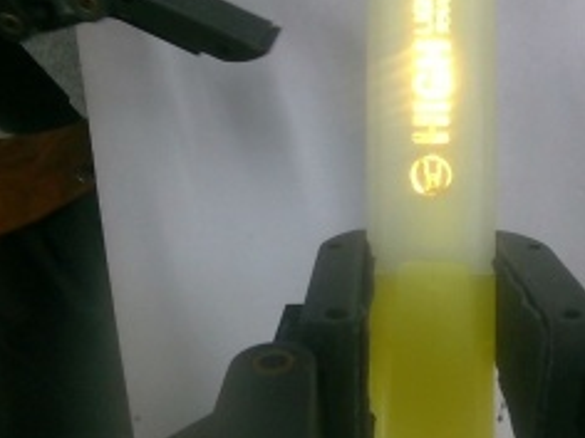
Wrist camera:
Where along the depth axis is the spot at pixel <504, 23>, counting from the camera? Answer in a sentence.
Answer: The spot at pixel <504, 23> sits 7.2 in from the camera.
How far off is the spot at pixel <273, 300> from whoever took this picture? Answer in a sentence.
Answer: Along the camera's viewing axis, the spot at pixel <273, 300> is 7.2 in out.
The spot at pixel <221, 332> and the spot at pixel <30, 300>: which is further from the camera? Answer in a sentence.
Answer: In terms of distance to the camera, between the spot at pixel <221, 332> and the spot at pixel <30, 300> the larger belongs to the spot at pixel <30, 300>.
what is distance of the spot at pixel <276, 355> to the camera
Answer in a sentence.
Answer: Relative to the camera, the spot at pixel <276, 355> sits at a depth of 2.6 in.
Please determine how far apart the spot at pixel <276, 355> and the spot at pixel <273, 300> are. Answer in a sentence.
Answer: Measured in 3D, the distance from the spot at pixel <276, 355> to the spot at pixel <273, 300> is 4.5 in.
Is the spot at pixel <511, 80> less than 20 in away from where the picture was taken? Yes or no?
Answer: yes
